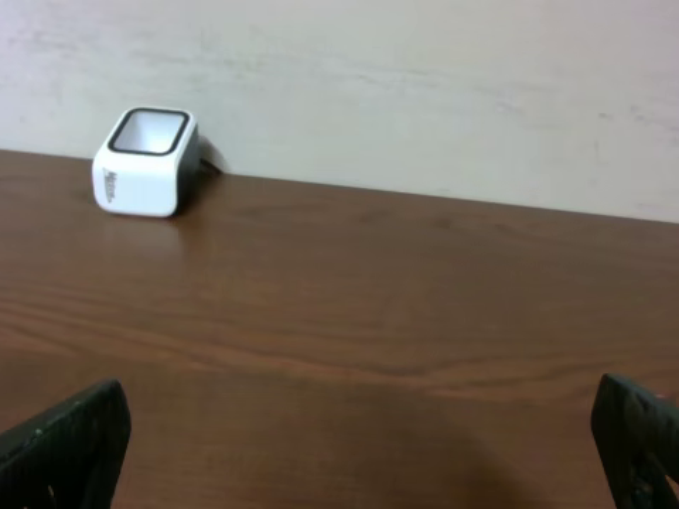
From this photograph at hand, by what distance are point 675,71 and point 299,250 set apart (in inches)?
18.24

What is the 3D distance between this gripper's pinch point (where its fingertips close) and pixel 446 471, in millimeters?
196

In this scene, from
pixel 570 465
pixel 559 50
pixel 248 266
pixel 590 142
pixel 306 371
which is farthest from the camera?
pixel 590 142

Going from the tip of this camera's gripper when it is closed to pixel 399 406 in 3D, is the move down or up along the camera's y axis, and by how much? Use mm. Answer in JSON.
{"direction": "down", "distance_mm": 65}

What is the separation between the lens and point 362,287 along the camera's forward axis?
407mm

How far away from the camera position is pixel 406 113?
54.8 cm

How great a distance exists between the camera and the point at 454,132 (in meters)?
0.553

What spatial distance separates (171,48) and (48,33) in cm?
14.8

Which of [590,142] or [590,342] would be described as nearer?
[590,342]

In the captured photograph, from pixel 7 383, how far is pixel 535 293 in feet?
1.352

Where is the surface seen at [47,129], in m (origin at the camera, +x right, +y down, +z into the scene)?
(-0.381, -0.164, 0.608)

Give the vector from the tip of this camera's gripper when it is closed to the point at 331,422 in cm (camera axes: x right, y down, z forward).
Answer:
(-0.8, 6.9, 18.9)

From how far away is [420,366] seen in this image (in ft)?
1.079

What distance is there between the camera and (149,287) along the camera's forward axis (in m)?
0.389

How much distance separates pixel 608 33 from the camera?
484 mm

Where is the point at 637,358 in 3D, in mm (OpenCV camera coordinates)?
(233, 81, 349)

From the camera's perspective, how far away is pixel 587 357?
347 mm

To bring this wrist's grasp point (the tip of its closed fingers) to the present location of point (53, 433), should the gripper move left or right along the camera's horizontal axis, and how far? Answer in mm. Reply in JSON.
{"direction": "left", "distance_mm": 49}

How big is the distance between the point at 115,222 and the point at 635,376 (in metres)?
0.489

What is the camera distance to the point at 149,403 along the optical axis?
0.289 metres

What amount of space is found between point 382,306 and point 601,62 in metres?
0.381

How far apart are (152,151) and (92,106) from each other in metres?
0.182

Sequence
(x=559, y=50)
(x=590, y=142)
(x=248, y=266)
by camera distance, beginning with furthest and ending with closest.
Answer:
(x=590, y=142) → (x=559, y=50) → (x=248, y=266)

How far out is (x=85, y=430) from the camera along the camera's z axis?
8.1cm

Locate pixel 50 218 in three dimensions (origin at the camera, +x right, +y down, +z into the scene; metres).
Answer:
(-0.296, -0.037, 0.477)

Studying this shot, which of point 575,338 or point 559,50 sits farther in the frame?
point 559,50

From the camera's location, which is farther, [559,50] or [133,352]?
[559,50]
